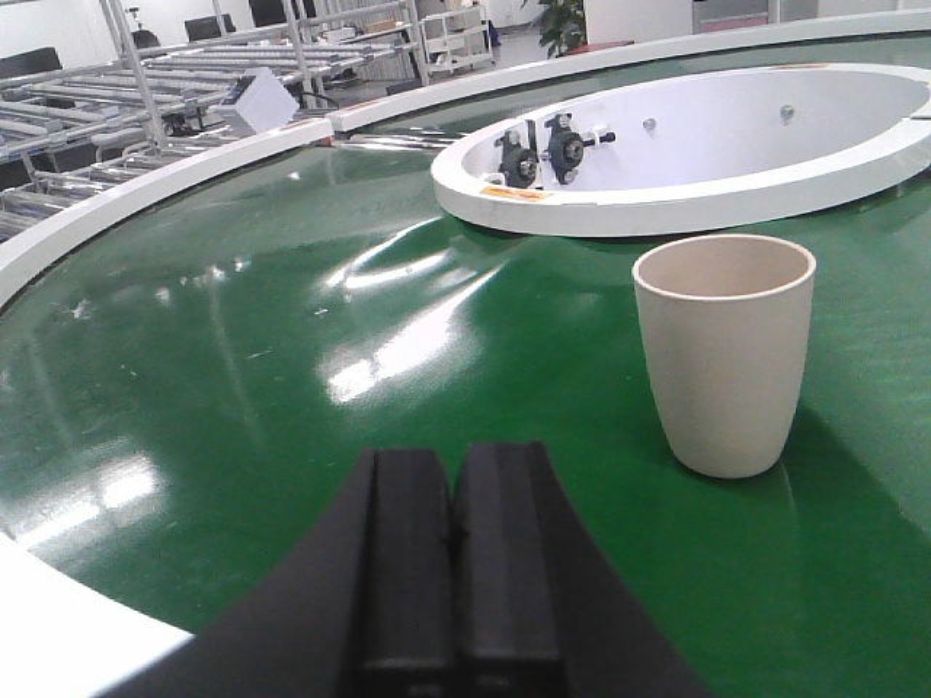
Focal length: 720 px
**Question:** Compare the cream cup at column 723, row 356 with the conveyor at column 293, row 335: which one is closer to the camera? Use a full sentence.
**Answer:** In the comparison between the cream cup at column 723, row 356 and the conveyor at column 293, row 335, the closer to the camera is the cream cup.

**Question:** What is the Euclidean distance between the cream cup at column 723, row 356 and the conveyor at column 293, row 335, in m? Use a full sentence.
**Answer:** A straight line from the cream cup at column 723, row 356 to the conveyor at column 293, row 335 would be 0.376 metres long.

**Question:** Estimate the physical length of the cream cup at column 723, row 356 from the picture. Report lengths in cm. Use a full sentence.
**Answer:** The longest side of the cream cup at column 723, row 356 is approximately 11.8 centimetres.

